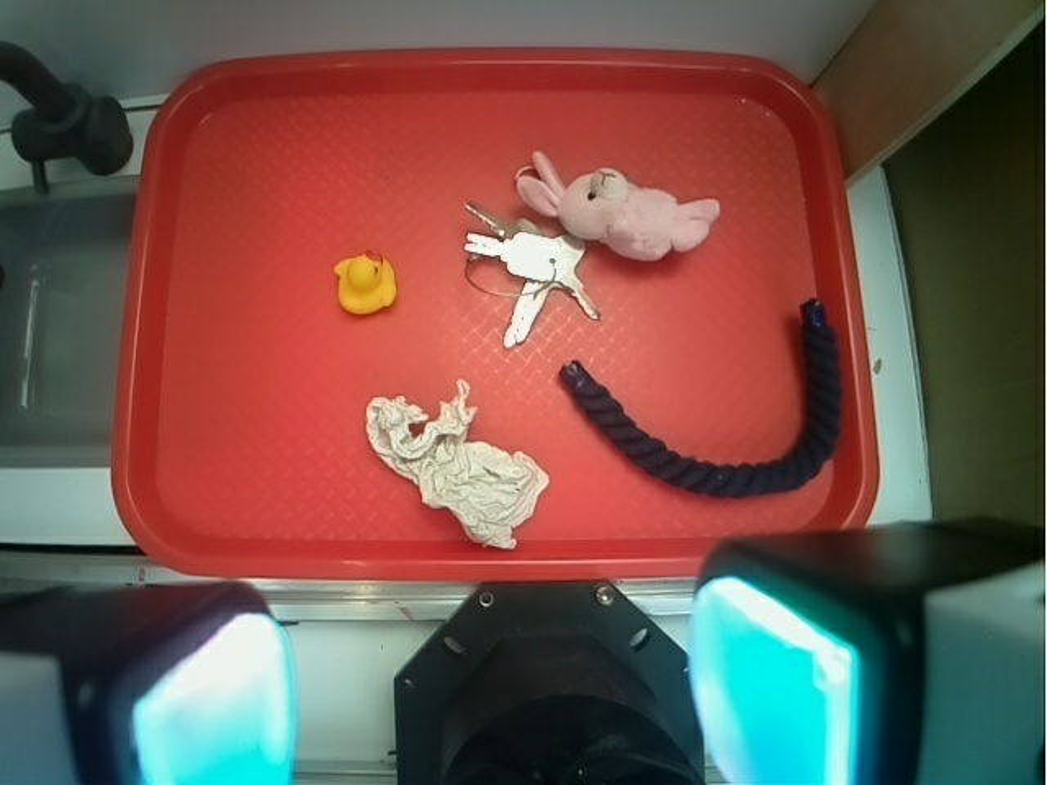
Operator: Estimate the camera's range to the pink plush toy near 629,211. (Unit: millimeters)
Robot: 274 millimeters.
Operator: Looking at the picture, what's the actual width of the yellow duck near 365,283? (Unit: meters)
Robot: 0.032 meters.
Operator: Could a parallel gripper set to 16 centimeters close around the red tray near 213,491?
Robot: No.
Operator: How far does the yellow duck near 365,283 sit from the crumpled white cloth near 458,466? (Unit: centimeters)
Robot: 10.7 centimeters.
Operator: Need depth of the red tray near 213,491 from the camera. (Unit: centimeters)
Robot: 28.2 centimeters.
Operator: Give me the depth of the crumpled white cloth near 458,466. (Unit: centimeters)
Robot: 27.1 centimeters.
